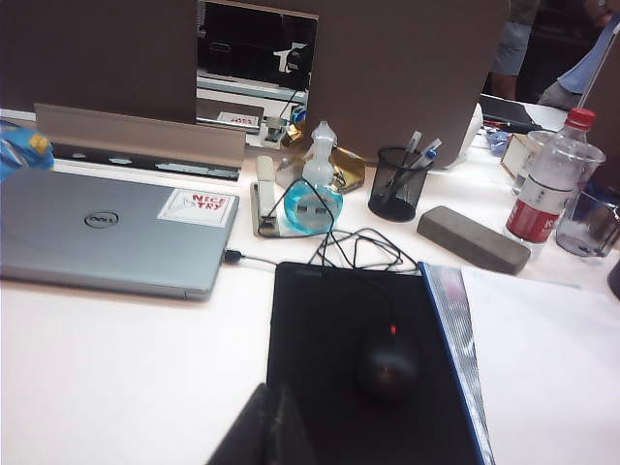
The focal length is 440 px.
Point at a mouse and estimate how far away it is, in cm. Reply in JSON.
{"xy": [388, 357], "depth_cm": 43.7}
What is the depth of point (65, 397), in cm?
38.3
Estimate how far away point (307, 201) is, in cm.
62.6
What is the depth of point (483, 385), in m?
0.447
